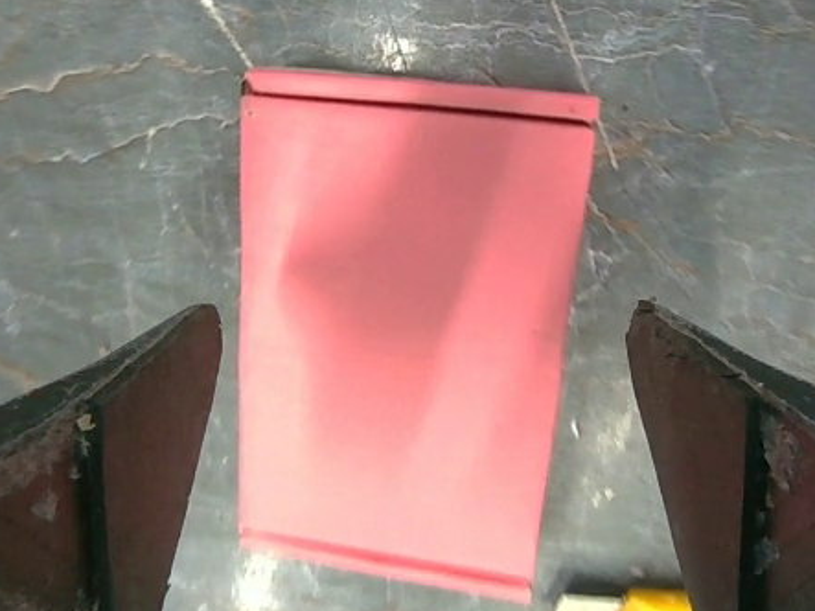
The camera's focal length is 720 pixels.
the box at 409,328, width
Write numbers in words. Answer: eight centimetres
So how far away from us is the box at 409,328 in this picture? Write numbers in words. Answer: seventeen centimetres
